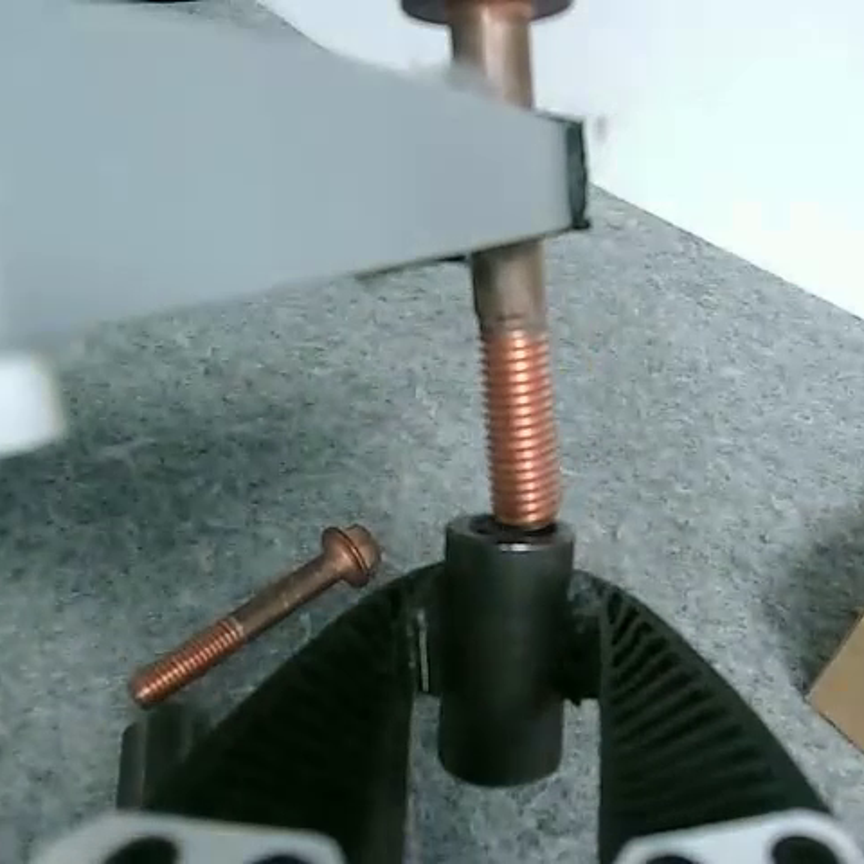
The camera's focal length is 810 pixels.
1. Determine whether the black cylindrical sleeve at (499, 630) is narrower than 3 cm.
yes
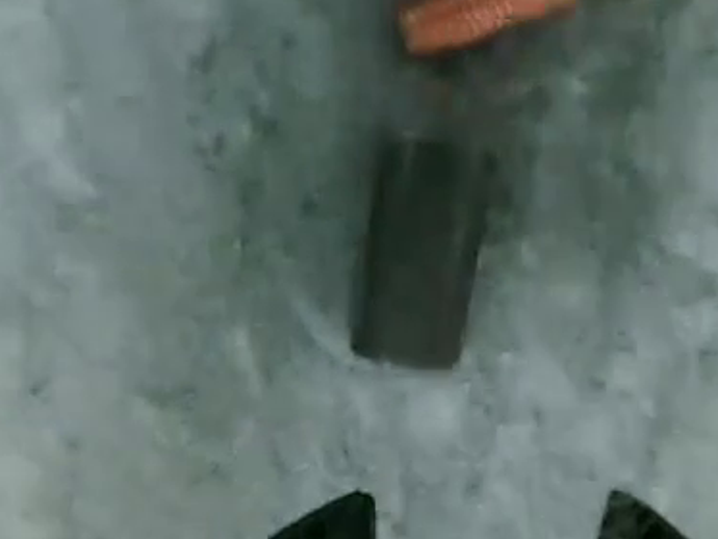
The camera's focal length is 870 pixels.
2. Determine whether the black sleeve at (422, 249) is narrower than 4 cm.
yes
